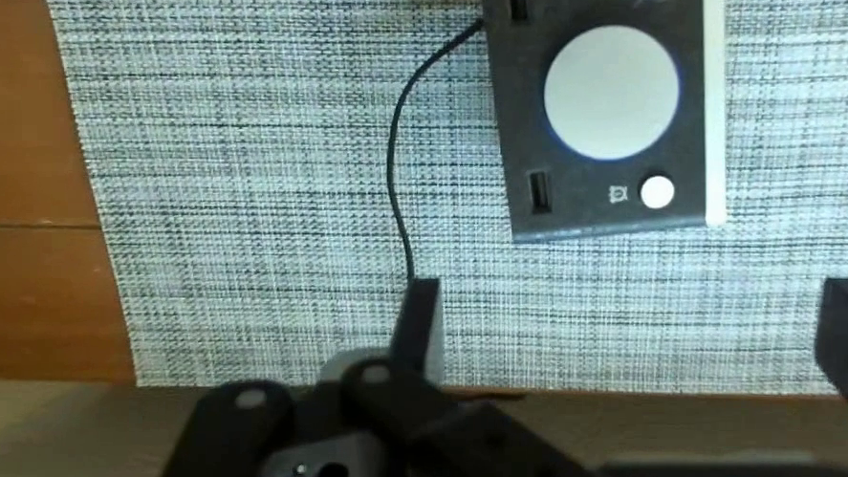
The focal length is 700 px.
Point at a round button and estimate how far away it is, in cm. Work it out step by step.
Position in the image: (613, 76)
Edge pixels: (562, 141), (659, 44)
Apparent size = sqrt((659 - 562)**2 + (141 - 44)**2) = 137 px
Real size ~ 3.8 cm
Distance = focal length * real size / apparent size = 700 * 3.8 / 137 = 19.4 cm
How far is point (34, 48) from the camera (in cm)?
27.4
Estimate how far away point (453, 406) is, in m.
0.100
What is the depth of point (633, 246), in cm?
29.2
